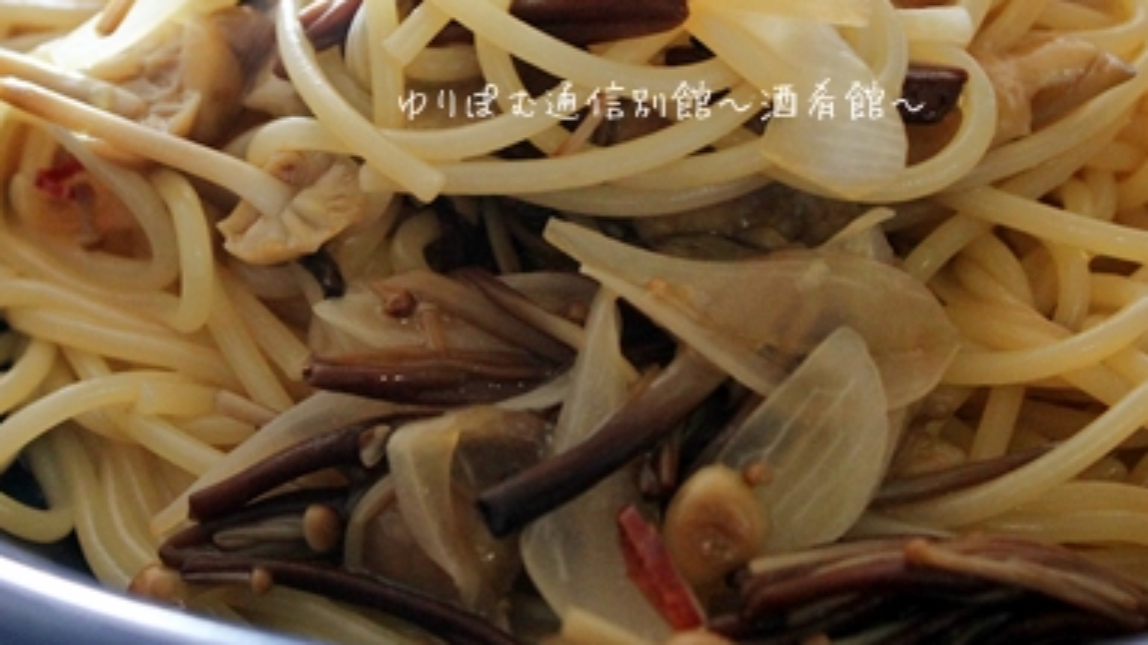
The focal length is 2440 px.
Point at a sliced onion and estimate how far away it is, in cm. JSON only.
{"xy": [777, 307], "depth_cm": 21.2}
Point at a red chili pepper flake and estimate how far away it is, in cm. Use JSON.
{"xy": [657, 571], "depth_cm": 19.8}
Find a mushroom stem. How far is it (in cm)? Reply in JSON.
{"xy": [370, 598], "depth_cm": 20.8}
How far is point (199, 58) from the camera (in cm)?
24.0
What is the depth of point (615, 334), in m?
0.21
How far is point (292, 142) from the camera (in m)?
0.23
